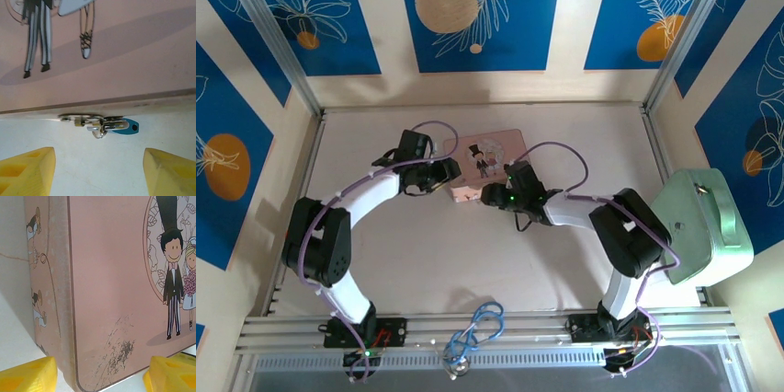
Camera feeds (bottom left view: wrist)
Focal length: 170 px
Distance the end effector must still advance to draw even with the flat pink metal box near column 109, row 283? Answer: 3.4 cm
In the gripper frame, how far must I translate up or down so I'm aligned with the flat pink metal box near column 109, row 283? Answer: 3.4 cm up
